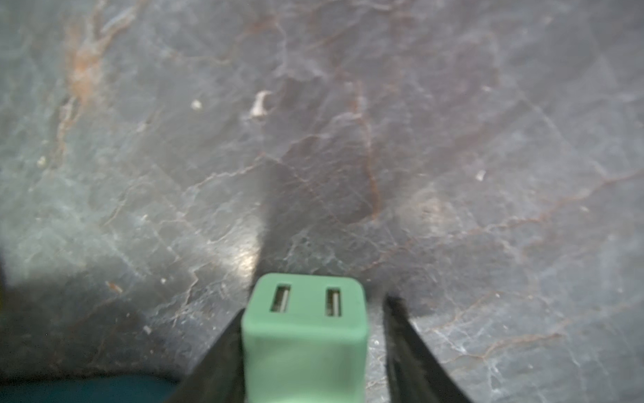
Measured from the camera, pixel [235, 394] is 79mm away.
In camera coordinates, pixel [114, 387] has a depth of 115mm.
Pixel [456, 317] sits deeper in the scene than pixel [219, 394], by 28mm.
